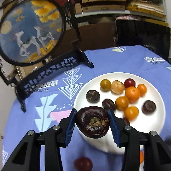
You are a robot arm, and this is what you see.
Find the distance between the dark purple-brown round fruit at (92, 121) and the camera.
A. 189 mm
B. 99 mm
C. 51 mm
B

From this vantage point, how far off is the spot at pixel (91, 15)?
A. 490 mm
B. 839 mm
B

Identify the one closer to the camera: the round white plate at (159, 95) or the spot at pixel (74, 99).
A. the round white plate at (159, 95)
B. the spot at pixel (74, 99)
A

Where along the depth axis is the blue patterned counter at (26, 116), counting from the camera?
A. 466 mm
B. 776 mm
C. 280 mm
C

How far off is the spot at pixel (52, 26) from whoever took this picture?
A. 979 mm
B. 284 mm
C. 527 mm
B

